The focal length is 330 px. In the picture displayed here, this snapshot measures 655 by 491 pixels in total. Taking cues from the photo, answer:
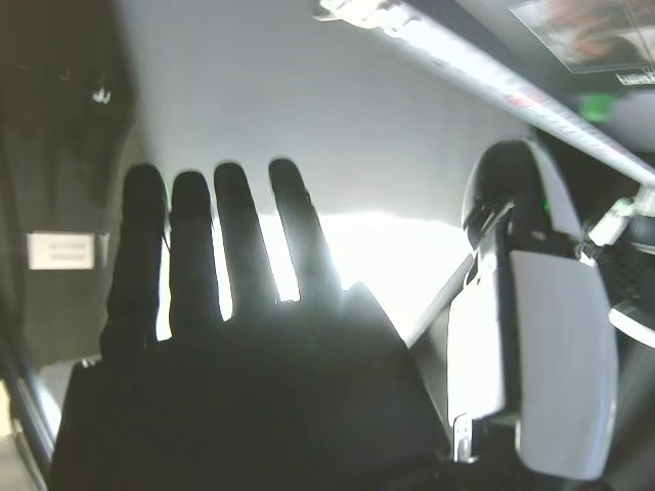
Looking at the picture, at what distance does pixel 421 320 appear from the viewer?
1.899 feet
